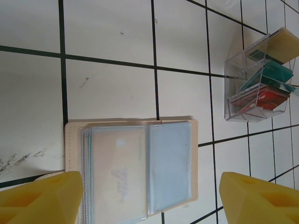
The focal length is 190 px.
Q1. How far away from the viewer does the light blue card seen at column 169, row 165 sit? [millimetres] Roughly is fine. Just the number.
A1. 209

Q2. Please, the length of the light blue card seen at column 169, row 165? [millimetres] Roughly is fine. Just the number.
A2. 97

